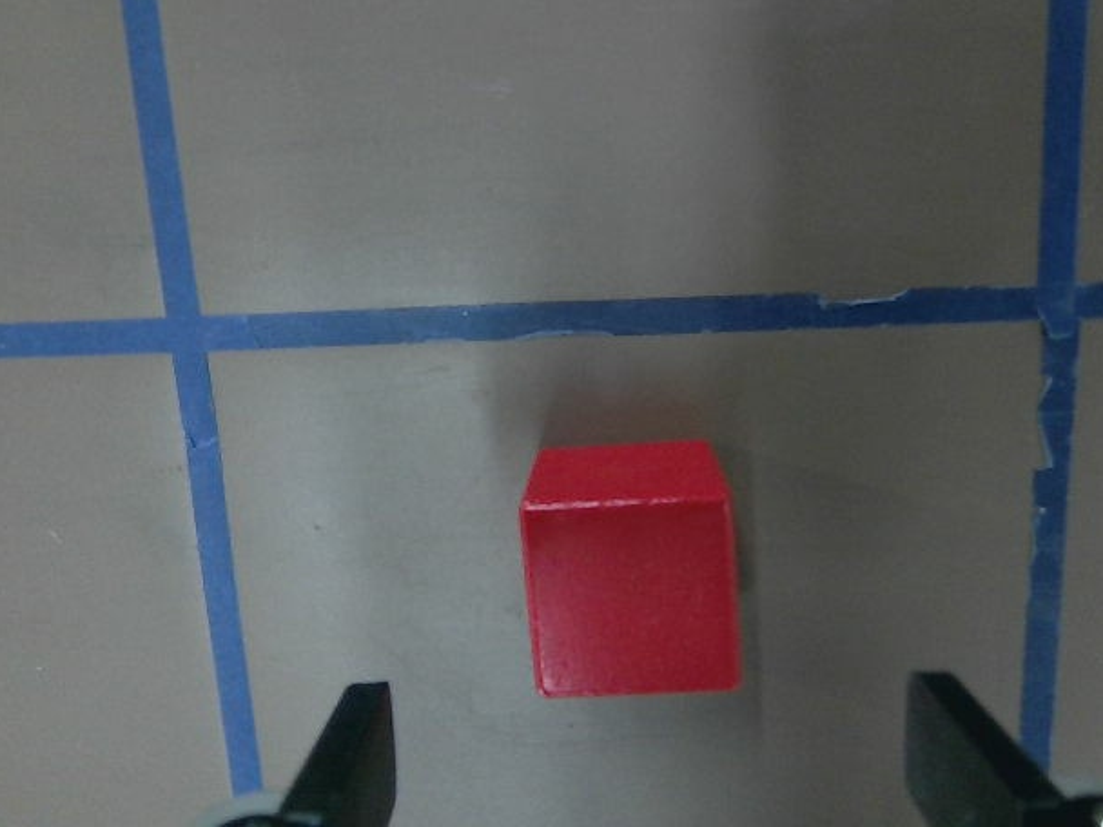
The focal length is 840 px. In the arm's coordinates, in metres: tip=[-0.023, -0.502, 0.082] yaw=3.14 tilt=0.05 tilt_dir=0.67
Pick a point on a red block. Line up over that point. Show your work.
Red block: at (628, 528)
Where the gripper would land: (639, 627)
Error right in the image ~ -0.002 m
Error up in the image ~ 0.024 m
Image right, in the arm's axes = (cos(yaw), sin(yaw)) = (cos(3.14), sin(3.14)) = (-1.000, 0.002)
Image up, in the arm's axes = (-sin(yaw), cos(yaw)) = (-0.002, -1.000)
Move = error right * image right + error up * image up = -0.002 * (-1.000, 0.002) + 0.024 * (-0.002, -1.000) = (0.002, -0.024) m
Target = tip + move = (-0.023, -0.502) + (0.002, -0.024) = (-0.021, -0.526) m
Distance to move = sqrt(0.002**2 + (-0.024)**2) = 0.024 m
Lined up before the move (within 0.02 m)? 0.024 >= 0.02, so no
